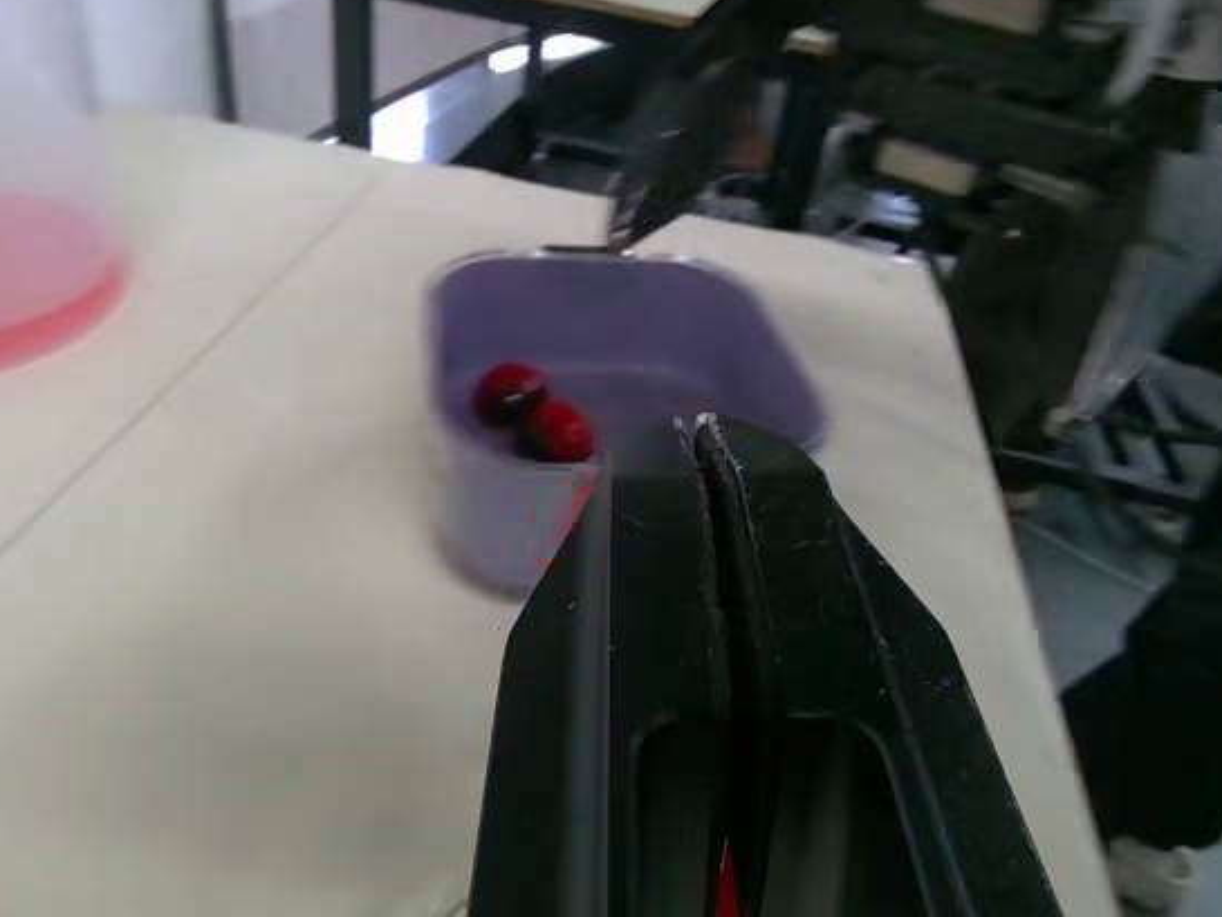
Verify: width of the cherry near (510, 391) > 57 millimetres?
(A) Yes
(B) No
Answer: B
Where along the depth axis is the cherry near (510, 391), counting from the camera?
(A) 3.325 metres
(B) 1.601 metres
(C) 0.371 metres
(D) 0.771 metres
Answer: C
